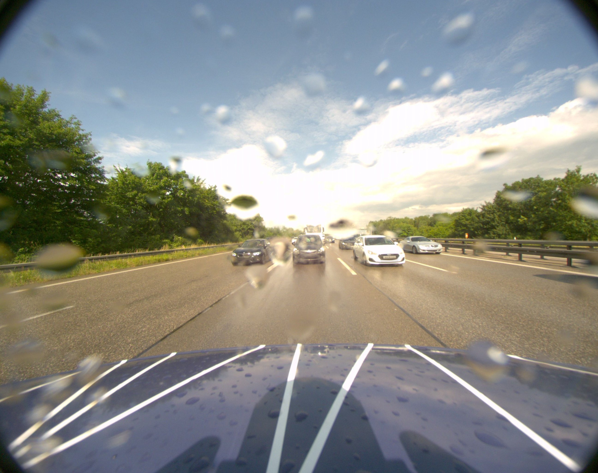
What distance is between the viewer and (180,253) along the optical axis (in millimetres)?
17518

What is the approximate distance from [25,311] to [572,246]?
17881mm

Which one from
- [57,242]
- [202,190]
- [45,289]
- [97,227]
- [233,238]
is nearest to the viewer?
[45,289]

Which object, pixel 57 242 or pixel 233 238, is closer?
pixel 57 242

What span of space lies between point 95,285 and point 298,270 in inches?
320

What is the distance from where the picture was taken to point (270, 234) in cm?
6636

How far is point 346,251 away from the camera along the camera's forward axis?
19.8m

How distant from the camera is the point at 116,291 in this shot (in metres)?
7.01

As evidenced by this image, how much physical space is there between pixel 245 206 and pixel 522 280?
4947 cm

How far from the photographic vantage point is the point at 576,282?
6.30m

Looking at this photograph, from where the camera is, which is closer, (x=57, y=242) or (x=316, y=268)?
(x=316, y=268)

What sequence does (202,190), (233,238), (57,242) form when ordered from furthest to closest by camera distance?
(233,238)
(202,190)
(57,242)

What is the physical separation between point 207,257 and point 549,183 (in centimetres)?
5164

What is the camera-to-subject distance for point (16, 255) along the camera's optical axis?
34.8 feet

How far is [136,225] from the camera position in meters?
19.1

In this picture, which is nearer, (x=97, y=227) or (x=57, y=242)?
(x=57, y=242)

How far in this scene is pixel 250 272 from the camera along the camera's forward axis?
396 inches

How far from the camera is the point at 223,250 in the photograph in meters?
25.2

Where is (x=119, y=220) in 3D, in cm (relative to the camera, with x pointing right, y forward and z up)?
(-1396, 1619, 141)

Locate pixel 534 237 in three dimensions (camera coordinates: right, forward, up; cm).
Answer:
(3766, 3381, 30)

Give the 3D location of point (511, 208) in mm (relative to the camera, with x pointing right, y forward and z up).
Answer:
(42251, 41990, 5999)

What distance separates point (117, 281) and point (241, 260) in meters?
5.05

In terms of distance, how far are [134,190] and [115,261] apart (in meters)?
8.90
